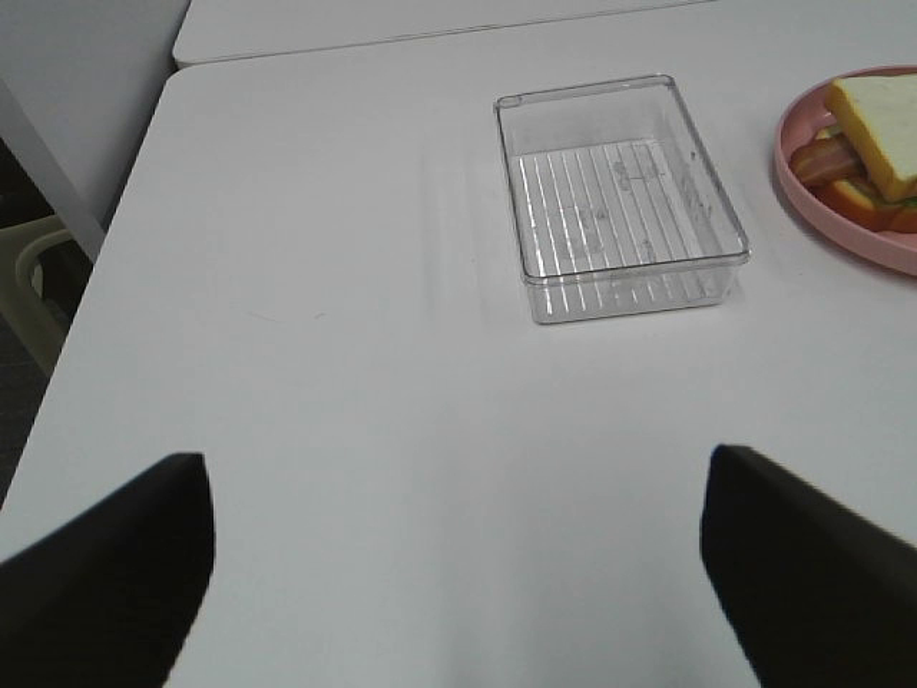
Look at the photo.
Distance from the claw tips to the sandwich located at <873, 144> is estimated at 449 millimetres.
